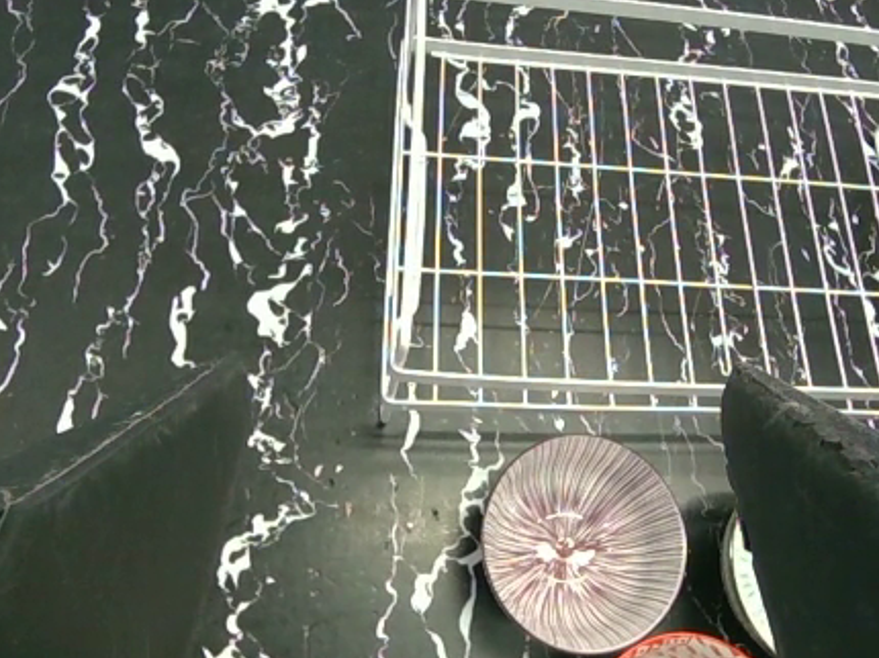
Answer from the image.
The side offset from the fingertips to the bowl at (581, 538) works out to 5 cm to the right.
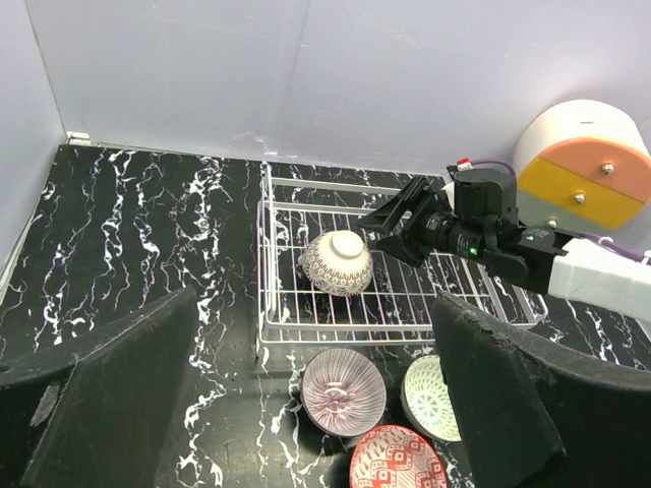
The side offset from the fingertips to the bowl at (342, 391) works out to 3 cm to the right.
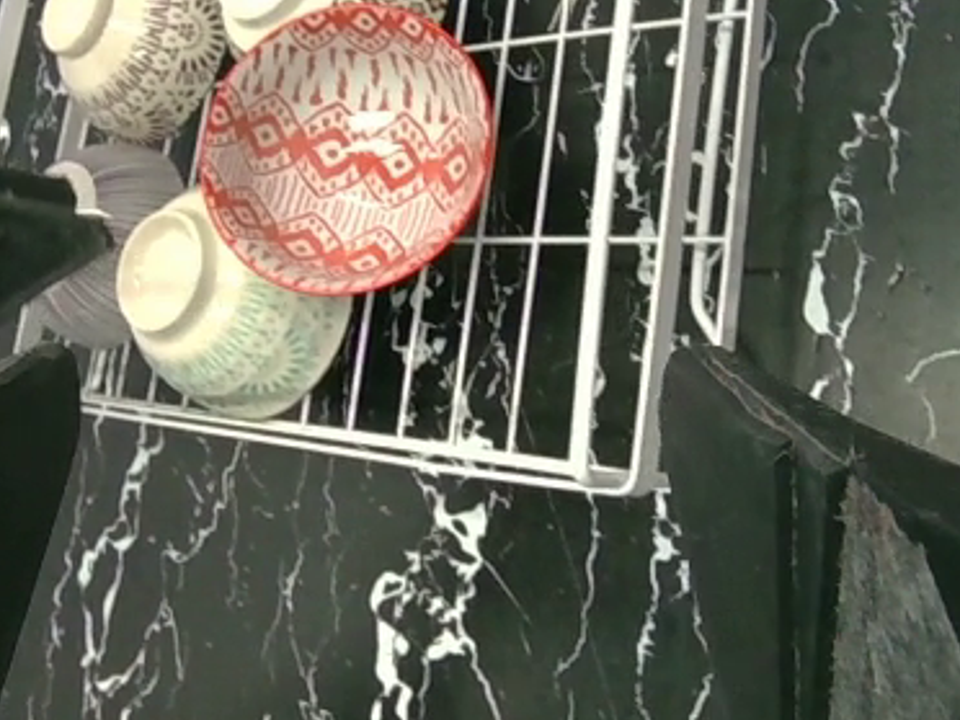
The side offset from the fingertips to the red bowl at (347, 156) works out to 2 cm to the left.
